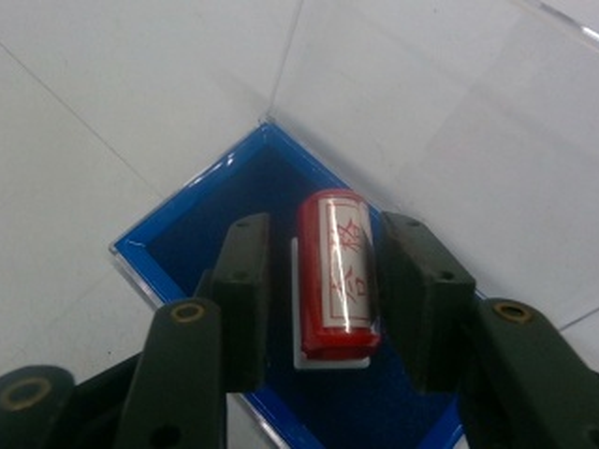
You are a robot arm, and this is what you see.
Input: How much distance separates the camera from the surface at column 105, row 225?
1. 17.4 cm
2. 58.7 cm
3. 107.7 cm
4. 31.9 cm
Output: 1. 17.4 cm
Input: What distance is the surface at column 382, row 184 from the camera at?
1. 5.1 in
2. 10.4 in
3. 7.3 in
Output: 3. 7.3 in
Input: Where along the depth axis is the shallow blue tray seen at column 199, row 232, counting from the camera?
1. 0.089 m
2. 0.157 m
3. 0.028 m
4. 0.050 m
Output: 2. 0.157 m
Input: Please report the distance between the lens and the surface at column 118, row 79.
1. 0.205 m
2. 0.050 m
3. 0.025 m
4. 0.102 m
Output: 1. 0.205 m
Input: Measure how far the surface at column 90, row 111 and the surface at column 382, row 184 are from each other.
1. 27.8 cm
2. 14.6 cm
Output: 2. 14.6 cm
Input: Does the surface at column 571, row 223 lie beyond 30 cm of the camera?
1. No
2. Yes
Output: 1. No
